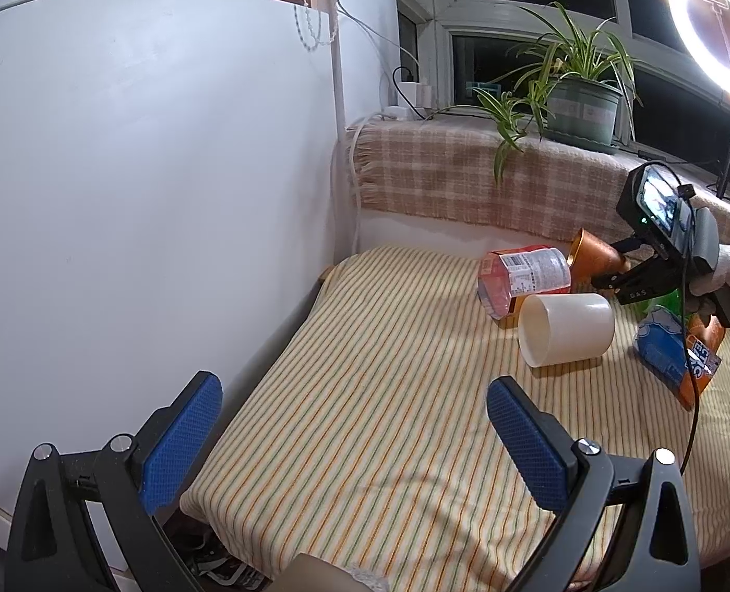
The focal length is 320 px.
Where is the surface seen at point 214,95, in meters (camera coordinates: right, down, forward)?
(-0.144, -0.195, 0.241)

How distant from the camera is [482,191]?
41.8 cm

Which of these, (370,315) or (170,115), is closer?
(170,115)

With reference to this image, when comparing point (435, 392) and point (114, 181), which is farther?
point (435, 392)

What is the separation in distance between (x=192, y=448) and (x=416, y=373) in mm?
247

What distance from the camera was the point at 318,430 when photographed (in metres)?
0.252

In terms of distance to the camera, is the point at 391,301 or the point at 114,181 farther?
the point at 391,301

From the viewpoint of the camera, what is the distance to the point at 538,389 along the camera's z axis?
27.3 centimetres

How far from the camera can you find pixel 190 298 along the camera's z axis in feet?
0.924

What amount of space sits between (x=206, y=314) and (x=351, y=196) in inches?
12.08

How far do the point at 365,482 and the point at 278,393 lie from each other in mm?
122

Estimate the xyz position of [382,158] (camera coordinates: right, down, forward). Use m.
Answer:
(0.028, -0.208, 0.455)

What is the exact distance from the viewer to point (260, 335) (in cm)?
39.3

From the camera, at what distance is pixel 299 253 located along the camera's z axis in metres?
0.439

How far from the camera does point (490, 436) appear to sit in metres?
0.236

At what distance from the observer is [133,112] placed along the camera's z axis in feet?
0.570

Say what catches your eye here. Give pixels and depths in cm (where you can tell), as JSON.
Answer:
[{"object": "blue-orange packet", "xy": [679, 357]}, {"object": "white cup", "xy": [566, 329], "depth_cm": 25.9}, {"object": "striped cloth", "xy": [377, 425], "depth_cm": 25.6}]

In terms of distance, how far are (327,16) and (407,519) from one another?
1.993 feet
